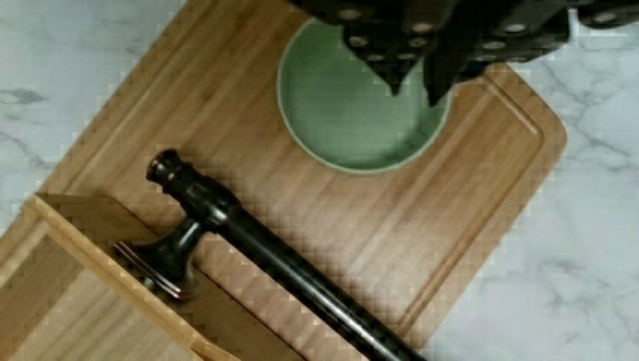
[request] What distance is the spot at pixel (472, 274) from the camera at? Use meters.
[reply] It's 0.344 meters away.
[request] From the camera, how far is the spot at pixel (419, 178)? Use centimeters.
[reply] Looks like 35.0 centimeters.
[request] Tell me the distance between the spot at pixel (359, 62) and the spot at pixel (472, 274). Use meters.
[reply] Best guess: 0.180 meters.
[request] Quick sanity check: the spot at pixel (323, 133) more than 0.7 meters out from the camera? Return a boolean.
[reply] false
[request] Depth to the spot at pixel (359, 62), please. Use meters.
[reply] 0.353 meters.
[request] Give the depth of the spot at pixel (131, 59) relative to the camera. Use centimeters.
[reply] Close to 37.5 centimeters.
